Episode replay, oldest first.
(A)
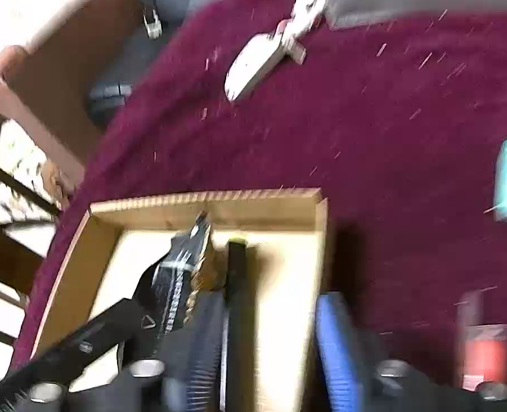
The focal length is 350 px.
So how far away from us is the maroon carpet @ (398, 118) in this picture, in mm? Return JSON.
{"result_mm": 234}
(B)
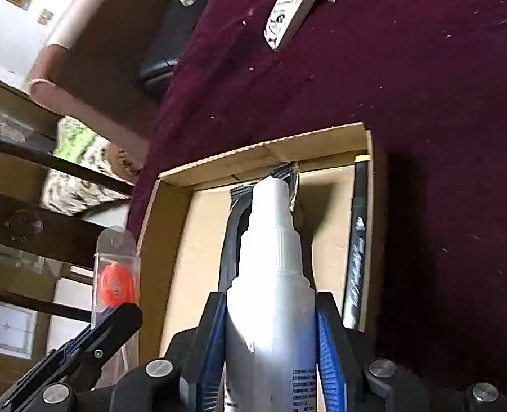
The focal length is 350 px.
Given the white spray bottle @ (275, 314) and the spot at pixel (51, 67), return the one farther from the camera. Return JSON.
{"result": "spot at pixel (51, 67)"}
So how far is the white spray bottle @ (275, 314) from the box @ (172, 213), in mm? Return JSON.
{"result_mm": 231}
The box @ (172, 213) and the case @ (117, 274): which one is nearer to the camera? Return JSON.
{"result": "case"}
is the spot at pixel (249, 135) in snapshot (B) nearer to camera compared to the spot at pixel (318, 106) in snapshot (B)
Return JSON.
{"result": false}
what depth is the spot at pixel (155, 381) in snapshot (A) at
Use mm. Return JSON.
{"result_mm": 74}
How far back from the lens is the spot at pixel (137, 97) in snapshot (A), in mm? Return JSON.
{"result_mm": 422}
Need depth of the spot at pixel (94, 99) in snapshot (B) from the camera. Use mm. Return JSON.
{"result_mm": 1148}
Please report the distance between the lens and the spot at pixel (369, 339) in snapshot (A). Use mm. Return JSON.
{"result_mm": 90}
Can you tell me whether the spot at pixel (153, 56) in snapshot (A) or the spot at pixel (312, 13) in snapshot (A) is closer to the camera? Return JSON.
{"result": "spot at pixel (312, 13) in snapshot (A)"}
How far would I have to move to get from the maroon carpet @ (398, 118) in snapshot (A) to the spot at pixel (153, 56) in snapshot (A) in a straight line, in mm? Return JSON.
{"result_mm": 1184}
